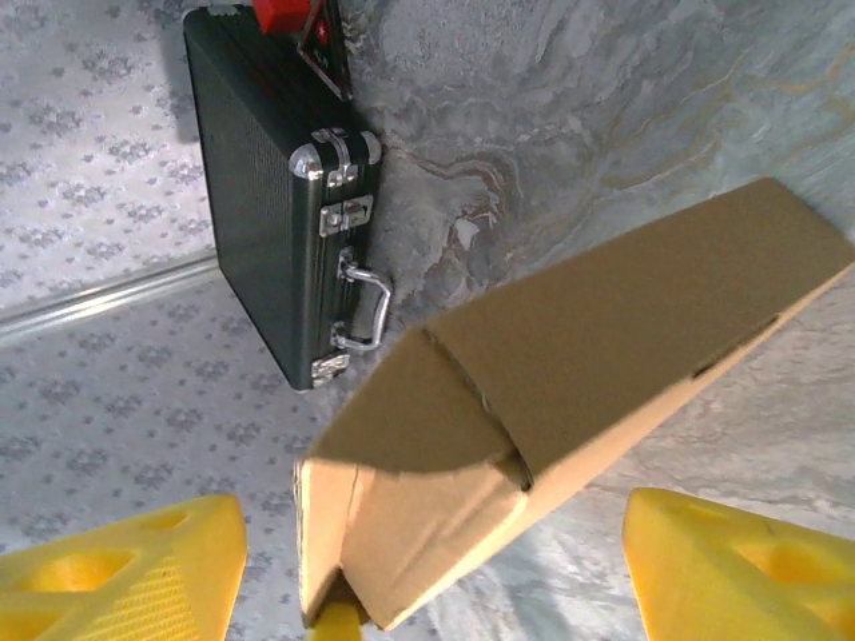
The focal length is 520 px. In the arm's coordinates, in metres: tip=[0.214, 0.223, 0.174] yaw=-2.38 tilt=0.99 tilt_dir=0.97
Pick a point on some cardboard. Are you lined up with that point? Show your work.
Cardboard: at (505, 401)
Where the gripper would land if it went straight down: (483, 488)
Gap right in the image: about -0.003 m
Gap up in the image: about 0.016 m
Image right, in the arm's axes = (cos(yaw), sin(yaw)) = (cos(-2.38), sin(-2.38)) = (-0.724, -0.690)
Image up, in the arm's axes = (-sin(yaw), cos(yaw)) = (0.690, -0.724)
Move = gap right * image right + gap up * image up = -0.003 * (-0.724, -0.690) + 0.016 * (0.690, -0.724) = (0.013, -0.010) m
Goal = tip + move = (0.214, 0.223) + (0.013, -0.010) = (0.227, 0.213) m
Length of the move = sqrt(0.013^2 + (-0.010)^2) = 0.016 m
Lined up (within 0.02 m)? 0.016 < 0.02, so yes
